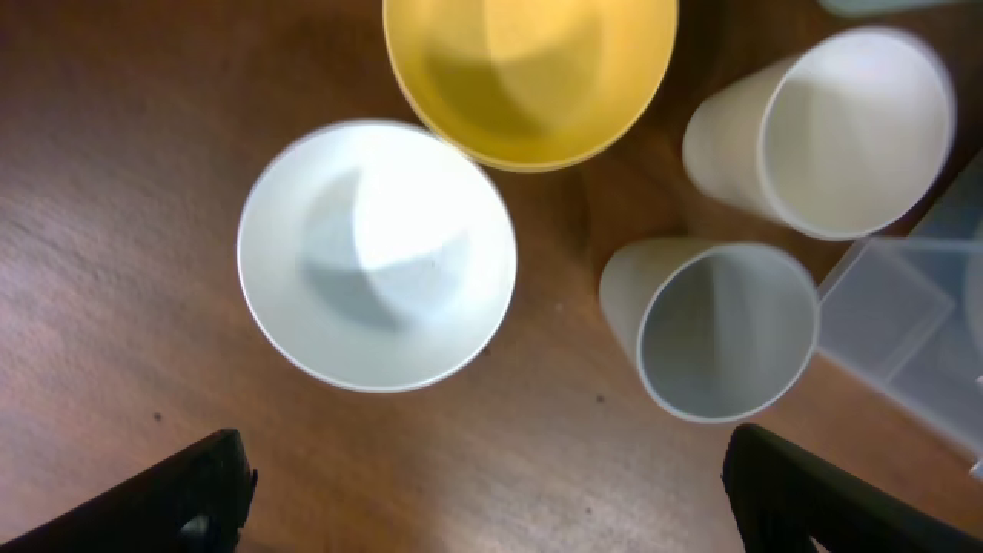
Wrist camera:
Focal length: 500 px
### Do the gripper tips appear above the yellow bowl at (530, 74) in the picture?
no

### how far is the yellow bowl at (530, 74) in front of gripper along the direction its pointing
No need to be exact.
196 mm

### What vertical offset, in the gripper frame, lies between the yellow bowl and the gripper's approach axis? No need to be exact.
up 54 mm

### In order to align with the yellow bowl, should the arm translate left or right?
right

